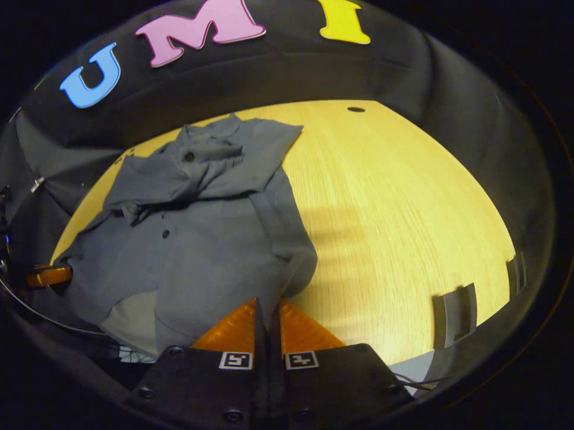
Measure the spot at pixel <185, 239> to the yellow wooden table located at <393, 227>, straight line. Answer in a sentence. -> The distance separating the spot at pixel <185, 239> and the yellow wooden table located at <393, 227> is roughly 10.5 inches.
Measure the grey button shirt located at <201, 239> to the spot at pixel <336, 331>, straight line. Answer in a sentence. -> The distance separating the grey button shirt located at <201, 239> and the spot at pixel <336, 331> is roughly 7.8 inches.
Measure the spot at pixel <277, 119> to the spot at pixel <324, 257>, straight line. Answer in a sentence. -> The distance separating the spot at pixel <277, 119> and the spot at pixel <324, 257> is roughly 17.7 inches.
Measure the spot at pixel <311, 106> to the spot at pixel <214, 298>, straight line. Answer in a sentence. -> The distance separating the spot at pixel <311, 106> and the spot at pixel <214, 298> is roughly 24.8 inches.
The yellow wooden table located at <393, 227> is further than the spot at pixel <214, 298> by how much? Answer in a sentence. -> The yellow wooden table located at <393, 227> is more remote from the camera than the spot at pixel <214, 298> by 1.6 inches.
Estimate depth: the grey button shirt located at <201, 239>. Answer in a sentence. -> Relative to the camera, the grey button shirt located at <201, 239> sits at a depth of 8.8 inches.
